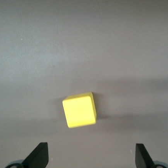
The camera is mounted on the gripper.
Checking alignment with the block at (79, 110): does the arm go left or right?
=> left
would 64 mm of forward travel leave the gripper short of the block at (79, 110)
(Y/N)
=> Y
